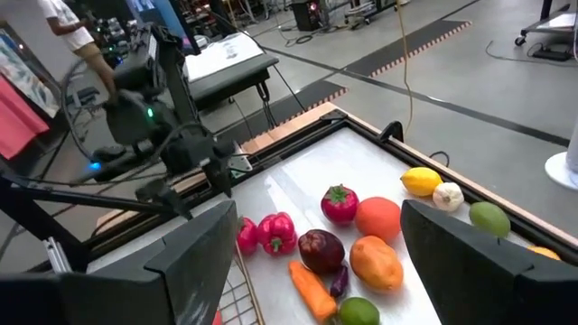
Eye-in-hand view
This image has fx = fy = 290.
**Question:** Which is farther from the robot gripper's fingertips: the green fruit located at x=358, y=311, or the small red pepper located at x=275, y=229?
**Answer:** small red pepper

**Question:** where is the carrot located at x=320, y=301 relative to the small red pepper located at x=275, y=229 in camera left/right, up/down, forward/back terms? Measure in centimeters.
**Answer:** right 7.0, down 8.2, back 10.2

